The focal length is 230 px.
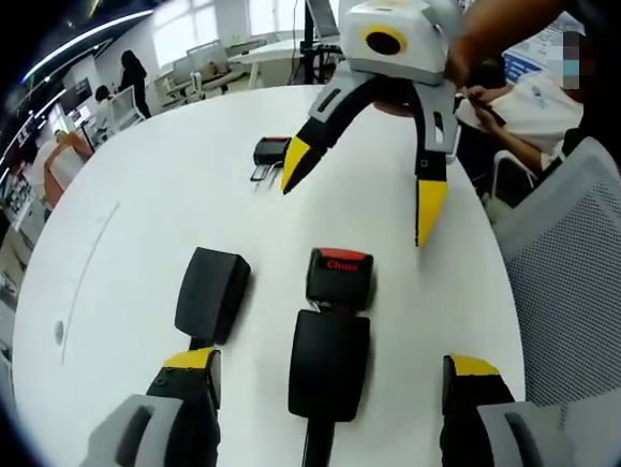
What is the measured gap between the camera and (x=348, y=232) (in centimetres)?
22.3

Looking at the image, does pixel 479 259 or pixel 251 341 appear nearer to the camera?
pixel 251 341

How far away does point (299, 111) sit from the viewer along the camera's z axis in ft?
1.358

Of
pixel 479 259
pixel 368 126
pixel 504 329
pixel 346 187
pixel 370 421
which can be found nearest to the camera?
pixel 370 421

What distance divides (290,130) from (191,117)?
0.324 meters

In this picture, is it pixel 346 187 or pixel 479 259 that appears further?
pixel 346 187

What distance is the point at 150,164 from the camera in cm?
35.5

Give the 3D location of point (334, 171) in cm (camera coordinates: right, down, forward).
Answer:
(2.9, -8.0, 28.3)

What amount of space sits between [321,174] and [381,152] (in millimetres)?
102

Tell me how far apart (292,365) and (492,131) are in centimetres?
94.1

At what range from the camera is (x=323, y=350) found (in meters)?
0.131

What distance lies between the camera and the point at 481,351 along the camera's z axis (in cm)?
13.8

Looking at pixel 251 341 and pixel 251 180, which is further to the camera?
pixel 251 180

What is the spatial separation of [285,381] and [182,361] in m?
0.092

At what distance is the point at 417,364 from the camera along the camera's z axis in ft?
0.468

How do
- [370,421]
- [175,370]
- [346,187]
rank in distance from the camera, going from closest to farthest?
[175,370] → [370,421] → [346,187]

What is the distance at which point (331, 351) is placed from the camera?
0.130m

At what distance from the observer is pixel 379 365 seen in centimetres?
14.7

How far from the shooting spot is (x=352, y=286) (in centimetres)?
16.2

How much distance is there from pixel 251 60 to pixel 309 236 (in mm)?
1733

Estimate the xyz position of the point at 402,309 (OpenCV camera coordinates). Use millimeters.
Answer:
(77, 63, 172)

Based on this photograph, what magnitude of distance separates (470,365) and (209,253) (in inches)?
7.81

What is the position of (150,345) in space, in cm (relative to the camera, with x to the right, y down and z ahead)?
(-15.8, 10.2, 16.1)
